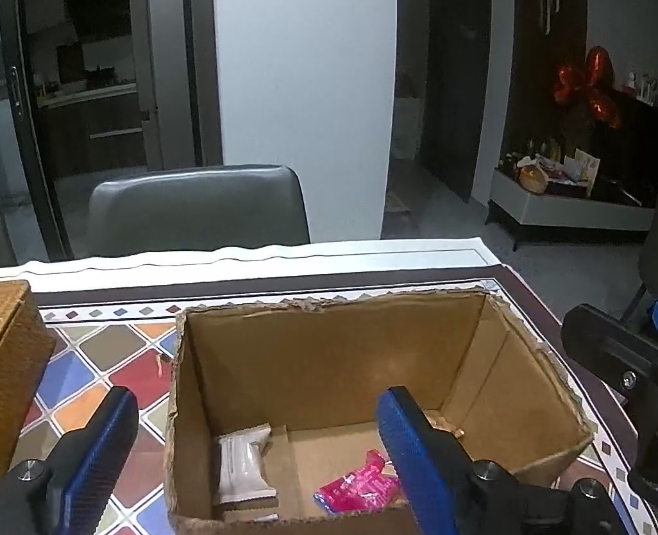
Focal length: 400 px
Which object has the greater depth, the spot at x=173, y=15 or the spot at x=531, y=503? The spot at x=173, y=15
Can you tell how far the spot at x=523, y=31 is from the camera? 1.89 m
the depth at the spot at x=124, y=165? 2.92 m
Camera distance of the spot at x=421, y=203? 2.74 m
